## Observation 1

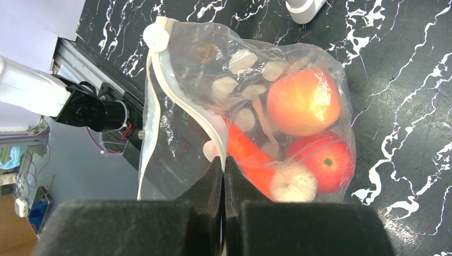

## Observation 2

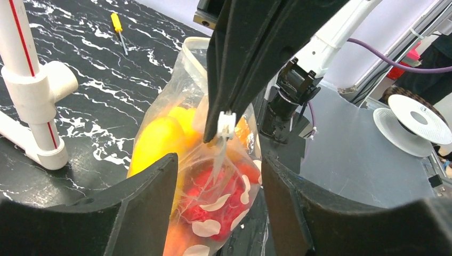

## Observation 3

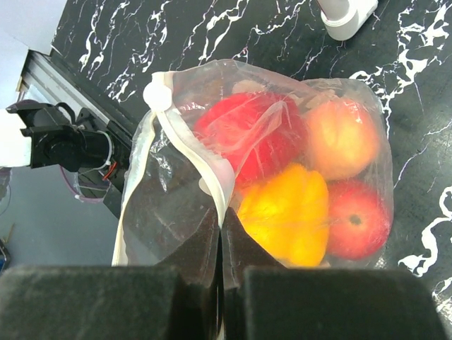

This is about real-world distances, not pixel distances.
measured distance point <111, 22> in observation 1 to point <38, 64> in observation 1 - 270 mm
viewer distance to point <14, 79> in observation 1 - 310 mm
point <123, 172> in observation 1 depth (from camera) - 519 mm
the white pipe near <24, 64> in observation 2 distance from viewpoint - 201 mm
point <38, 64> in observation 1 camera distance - 618 mm
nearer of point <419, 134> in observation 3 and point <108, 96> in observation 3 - point <419, 134> in observation 3
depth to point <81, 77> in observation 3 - 575 mm
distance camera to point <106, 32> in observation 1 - 535 mm
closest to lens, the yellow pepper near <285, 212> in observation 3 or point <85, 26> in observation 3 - the yellow pepper near <285, 212> in observation 3
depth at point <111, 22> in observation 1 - 526 mm
